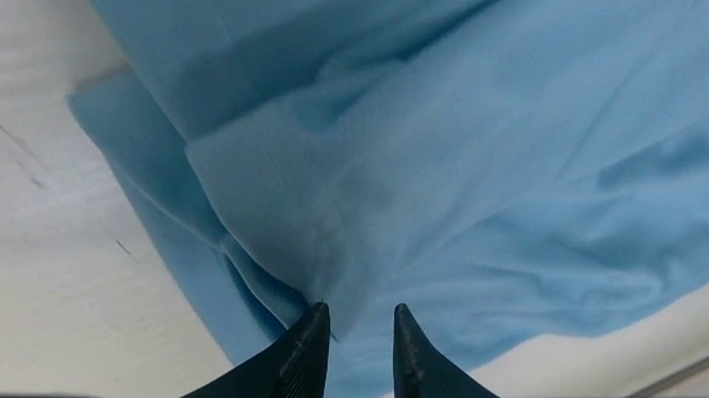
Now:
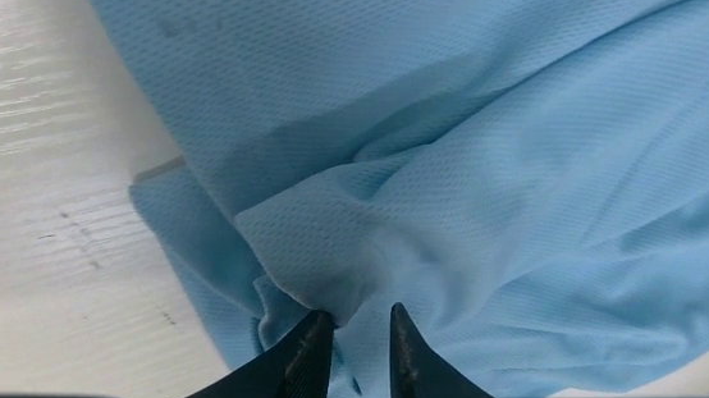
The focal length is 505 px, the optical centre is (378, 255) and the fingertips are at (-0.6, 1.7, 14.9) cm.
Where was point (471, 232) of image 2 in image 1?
[441, 165]
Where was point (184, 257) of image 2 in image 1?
[136, 179]
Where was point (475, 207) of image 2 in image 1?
[445, 140]
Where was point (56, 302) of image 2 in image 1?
out of view
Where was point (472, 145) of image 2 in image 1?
[443, 70]
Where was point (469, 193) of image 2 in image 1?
[437, 125]
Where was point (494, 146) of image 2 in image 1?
[466, 71]
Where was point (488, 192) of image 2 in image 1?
[458, 123]
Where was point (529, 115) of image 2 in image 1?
[505, 34]
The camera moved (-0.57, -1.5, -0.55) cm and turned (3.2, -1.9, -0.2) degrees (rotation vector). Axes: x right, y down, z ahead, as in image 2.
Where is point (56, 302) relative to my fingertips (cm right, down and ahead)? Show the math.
Same point in image 1: out of view, so can't triangulate
Depth ≈ 14.4 cm
Right of the camera = (x - centre x) * depth / focal length = (56 - 378) * 14.4 / 505 = -9.2 cm
Down from the camera = (y - centre y) * depth / focal length = (302 - 255) * 14.4 / 505 = 1.3 cm
From the fingertips = (right, down, depth) - fingertips = (-9.2, 1.3, 14.4) - (-0.6, 1.7, 14.9) = (-8.6, -0.4, -0.5) cm
Between the fingers? no
